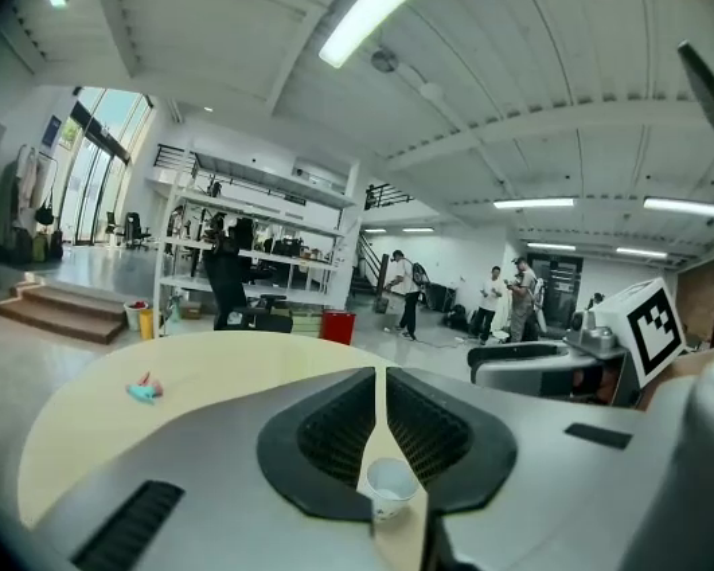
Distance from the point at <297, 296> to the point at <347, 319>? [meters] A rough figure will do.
approximately 0.63 meters
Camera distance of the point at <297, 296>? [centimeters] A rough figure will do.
approximately 231 centimeters
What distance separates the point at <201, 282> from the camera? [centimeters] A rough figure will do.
approximately 167 centimeters
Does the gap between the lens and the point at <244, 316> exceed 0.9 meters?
yes
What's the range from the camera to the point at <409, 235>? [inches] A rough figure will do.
approximately 222 inches
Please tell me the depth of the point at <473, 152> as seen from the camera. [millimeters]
approximately 2012 millimeters
